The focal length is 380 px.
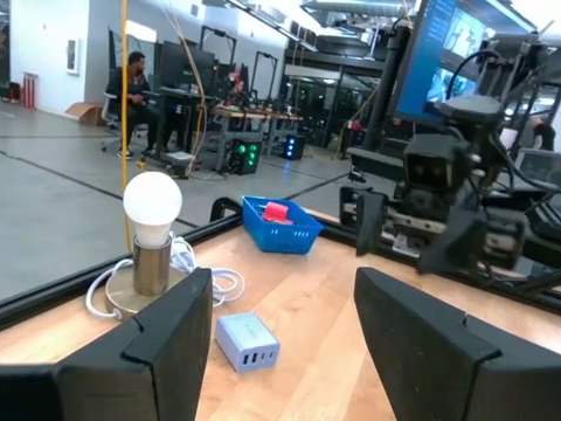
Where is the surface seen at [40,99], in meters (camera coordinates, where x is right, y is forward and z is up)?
(-3.648, 5.430, 1.681)

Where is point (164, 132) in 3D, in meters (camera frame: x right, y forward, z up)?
(-1.263, 4.010, 0.841)

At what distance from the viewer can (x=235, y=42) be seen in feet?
16.757

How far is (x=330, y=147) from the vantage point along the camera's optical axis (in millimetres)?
5538

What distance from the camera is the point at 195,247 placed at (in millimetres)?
609

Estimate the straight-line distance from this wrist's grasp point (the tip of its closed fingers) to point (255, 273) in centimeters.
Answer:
46.7

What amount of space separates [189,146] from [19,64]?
11.073 ft

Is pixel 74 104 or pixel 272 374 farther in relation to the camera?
pixel 74 104

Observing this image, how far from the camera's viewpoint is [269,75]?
5.348 metres

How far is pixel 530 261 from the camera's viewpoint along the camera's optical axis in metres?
0.989

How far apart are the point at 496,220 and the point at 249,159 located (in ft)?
13.736

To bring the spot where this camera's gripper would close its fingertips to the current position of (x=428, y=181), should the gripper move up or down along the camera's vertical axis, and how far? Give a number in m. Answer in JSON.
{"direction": "up", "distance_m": 0.049}

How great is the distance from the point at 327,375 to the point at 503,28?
1.310 metres

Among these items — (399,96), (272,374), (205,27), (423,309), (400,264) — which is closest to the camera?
(423,309)

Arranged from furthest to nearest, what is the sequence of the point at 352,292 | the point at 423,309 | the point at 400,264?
the point at 400,264 → the point at 352,292 → the point at 423,309

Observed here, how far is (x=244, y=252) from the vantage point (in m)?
0.636

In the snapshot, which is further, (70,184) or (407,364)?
(70,184)

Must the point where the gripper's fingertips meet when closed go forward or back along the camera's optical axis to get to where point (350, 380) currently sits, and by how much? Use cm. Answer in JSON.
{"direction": "forward", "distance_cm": 27.3}

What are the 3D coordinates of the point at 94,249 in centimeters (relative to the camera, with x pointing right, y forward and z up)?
(-110.1, 213.9, -23.1)

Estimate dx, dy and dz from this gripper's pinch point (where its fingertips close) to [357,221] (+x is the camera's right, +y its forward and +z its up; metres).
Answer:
(0.081, 0.309, 0.008)

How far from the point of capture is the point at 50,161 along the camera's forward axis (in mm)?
3585

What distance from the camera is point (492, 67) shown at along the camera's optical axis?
0.555 metres

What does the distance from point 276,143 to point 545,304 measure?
4838 mm

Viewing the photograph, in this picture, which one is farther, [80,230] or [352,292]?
[80,230]

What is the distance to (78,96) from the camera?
211.31 inches

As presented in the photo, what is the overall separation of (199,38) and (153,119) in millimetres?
1777

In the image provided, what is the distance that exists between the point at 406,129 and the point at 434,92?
12.9 cm
